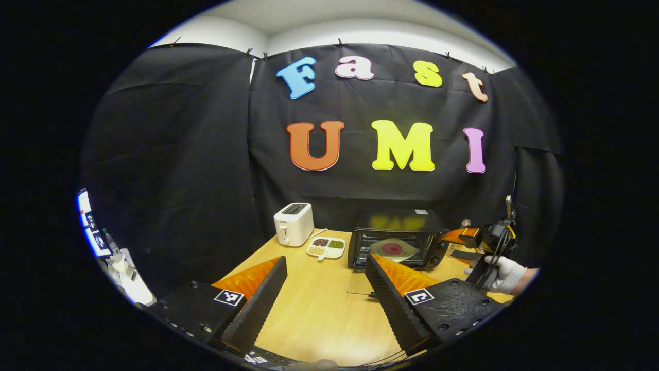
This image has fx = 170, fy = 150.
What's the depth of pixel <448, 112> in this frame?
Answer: 0.622 metres.
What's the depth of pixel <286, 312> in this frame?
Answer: 0.326 metres.
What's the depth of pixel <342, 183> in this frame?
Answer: 0.844 metres.
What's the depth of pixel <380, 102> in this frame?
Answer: 0.720 metres.
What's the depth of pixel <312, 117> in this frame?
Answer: 0.815 metres.
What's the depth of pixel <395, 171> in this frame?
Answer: 0.774 metres.
